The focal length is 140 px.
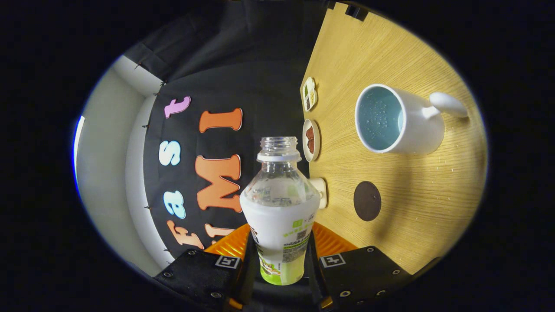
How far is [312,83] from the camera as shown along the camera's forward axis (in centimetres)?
53.0

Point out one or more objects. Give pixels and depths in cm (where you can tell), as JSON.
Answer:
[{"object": "cup", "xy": [396, 120], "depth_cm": 12.4}, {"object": "bottle", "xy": [280, 208], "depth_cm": 8.2}, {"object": "table", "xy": [416, 203]}, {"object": "coaster", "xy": [367, 201], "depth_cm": 25.1}]

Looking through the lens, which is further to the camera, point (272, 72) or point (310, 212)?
point (272, 72)

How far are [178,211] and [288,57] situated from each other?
1532 mm

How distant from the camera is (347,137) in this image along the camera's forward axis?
339 millimetres

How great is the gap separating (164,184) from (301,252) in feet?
3.453

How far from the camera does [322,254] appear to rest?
0.255 ft

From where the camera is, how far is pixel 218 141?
2.536 feet

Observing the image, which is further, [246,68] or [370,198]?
[246,68]

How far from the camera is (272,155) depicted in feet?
0.303

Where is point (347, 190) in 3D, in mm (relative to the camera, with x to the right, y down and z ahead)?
(176, 89, 342)

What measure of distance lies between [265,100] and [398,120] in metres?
0.831

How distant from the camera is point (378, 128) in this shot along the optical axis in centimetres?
13.1

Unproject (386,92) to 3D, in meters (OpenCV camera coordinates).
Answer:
(0.097, -0.073, 0.089)

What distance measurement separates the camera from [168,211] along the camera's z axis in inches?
27.79

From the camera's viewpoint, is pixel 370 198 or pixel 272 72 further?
pixel 272 72

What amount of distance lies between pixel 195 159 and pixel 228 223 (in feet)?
1.575

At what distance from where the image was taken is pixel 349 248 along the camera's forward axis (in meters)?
0.079
